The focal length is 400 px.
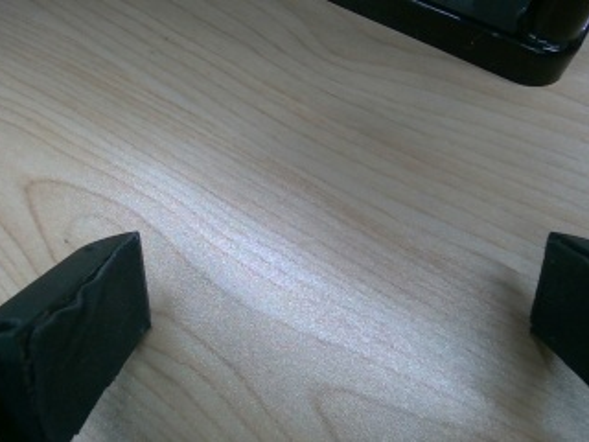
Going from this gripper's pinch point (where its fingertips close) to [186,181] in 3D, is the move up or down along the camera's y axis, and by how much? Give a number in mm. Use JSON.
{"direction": "up", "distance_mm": 18}

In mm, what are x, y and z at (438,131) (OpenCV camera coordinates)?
(44, -27, 120)

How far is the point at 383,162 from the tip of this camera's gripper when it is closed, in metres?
0.027

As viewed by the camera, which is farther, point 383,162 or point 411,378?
point 383,162

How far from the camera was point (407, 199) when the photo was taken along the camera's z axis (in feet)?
0.359

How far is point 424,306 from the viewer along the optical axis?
0.315 ft

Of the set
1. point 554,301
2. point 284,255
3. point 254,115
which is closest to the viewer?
point 554,301

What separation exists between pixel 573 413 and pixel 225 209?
9.4 centimetres

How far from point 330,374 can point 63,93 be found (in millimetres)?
120

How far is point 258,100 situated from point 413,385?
3.65 inches

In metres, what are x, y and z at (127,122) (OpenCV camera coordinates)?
(-0.051, -0.030, 0.125)

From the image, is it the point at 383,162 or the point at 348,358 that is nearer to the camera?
the point at 348,358

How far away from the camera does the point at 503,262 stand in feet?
0.329

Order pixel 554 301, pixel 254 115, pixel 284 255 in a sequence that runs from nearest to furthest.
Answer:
pixel 554 301
pixel 284 255
pixel 254 115

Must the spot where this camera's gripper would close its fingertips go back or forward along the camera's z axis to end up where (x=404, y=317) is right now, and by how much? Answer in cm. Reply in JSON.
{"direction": "back", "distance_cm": 1.7}

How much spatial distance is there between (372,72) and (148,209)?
0.083 meters

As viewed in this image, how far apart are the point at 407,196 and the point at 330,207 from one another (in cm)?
2.2

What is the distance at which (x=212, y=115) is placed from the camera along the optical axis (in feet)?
0.411

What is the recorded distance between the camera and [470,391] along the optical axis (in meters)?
0.087

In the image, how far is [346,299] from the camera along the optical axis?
3.83 inches

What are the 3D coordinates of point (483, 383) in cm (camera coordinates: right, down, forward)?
(4.2, 3.6, 8.8)

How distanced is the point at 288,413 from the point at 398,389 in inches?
0.98

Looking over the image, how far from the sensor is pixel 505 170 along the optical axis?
113mm

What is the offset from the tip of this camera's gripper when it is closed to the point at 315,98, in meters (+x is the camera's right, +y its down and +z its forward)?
(-0.005, -0.045, 0.015)

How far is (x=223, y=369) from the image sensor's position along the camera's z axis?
91 mm

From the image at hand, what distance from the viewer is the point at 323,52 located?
0.449ft

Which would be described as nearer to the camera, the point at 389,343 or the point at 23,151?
the point at 389,343
